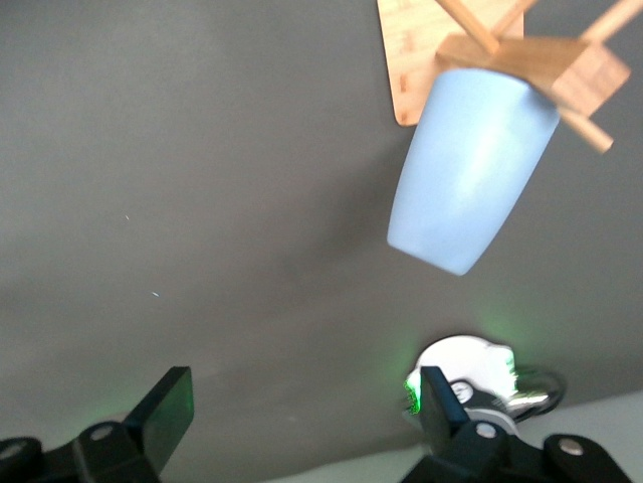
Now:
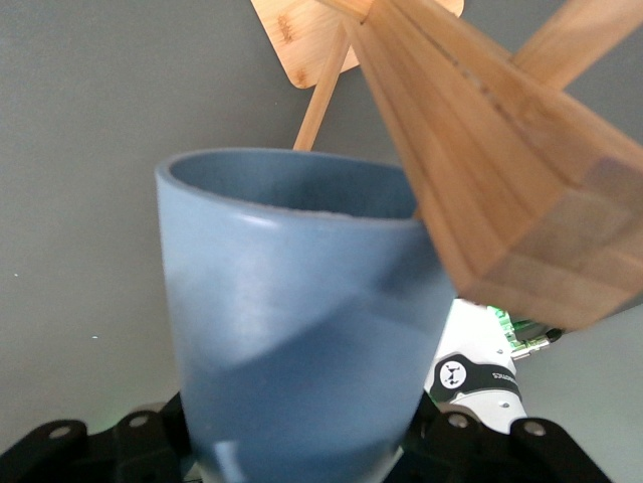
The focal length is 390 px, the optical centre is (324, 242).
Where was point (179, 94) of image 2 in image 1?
[313, 108]
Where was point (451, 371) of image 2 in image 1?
[459, 390]
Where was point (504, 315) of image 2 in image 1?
[509, 364]
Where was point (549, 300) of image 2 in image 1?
[575, 96]
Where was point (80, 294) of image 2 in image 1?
[165, 248]
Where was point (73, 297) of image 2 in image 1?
[158, 249]
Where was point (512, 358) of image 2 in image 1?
[511, 400]
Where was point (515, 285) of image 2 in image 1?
[565, 86]
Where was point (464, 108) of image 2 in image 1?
[550, 52]
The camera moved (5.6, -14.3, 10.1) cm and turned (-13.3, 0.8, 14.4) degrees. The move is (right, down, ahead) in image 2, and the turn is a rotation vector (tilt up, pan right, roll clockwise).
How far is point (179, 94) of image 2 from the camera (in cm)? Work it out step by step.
In image 1: (313, 108)
Lens distortion: small
Without the rotation = (313, 108) rotated by (13.3, -0.8, -14.4) degrees = (257, 6)
Parallax in y = 6 - 94 = -88 px
Pixels from centre = 6 - 242 = -236 px
Depth = (focal length * move down - pixels from centre * move ahead) / parallax = (390 * (-14.3) - (-236) * 10.1) / (-88) = (-5577 - (-2383.6)) / (-88) = -3193.4 / (-88) = 36.3 cm
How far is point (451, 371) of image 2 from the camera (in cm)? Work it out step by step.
In image 1: (459, 390)
Lens distortion: small
Without the rotation = (459, 390) rotated by (13.3, -0.8, -14.4) degrees = (467, 259)
Parallax in y = 259 - 371 = -112 px
Pixels from centre = 259 - 242 = 17 px
Depth = (focal length * move down - pixels from centre * move ahead) / parallax = (390 * (-14.3) - 17 * 10.1) / (-112) = (-5577 - 171.7) / (-112) = -5748.7 / (-112) = 51.3 cm
